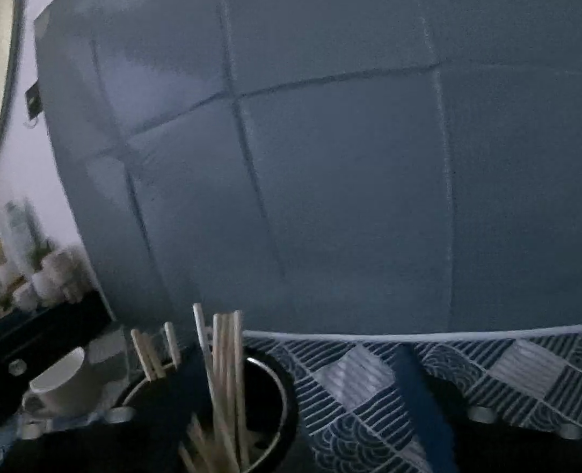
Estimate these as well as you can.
### How far do you reckon the surface at (512, 49) is from the surface at (350, 28)?
16.0 cm

### how far away is the surface at (271, 180) from the surface at (172, 59)
19.4 cm

### What is the depth value of the surface at (197, 5)?
30.2 cm

### How far away does the surface at (172, 59) sit from the point where this was shot?
33.6 cm

### How much farther into the scene does the surface at (271, 180) lie than the surface at (512, 49)?
13.4 cm

### Along the viewing direction, how far away is the surface at (96, 69)?
37.2 cm

### In the actual world, the surface at (213, 71) is how far from the surface at (197, 5)?
9.1 cm

